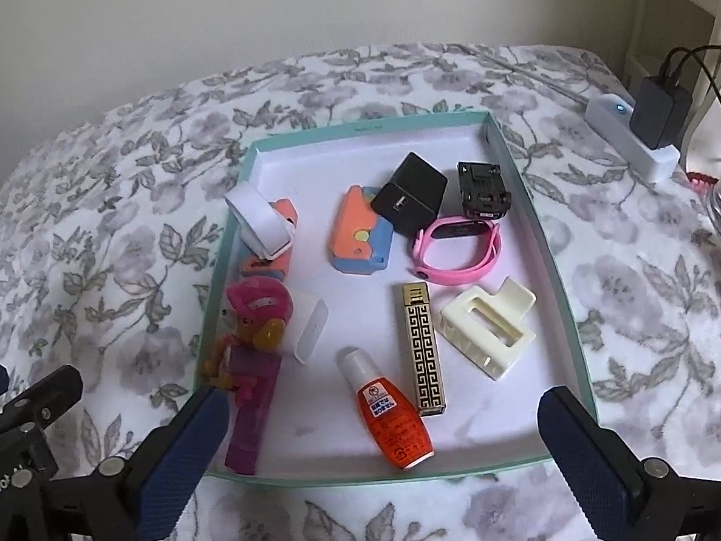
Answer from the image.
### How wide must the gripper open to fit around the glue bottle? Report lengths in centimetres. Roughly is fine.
3

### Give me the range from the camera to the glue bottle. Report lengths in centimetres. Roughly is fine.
19

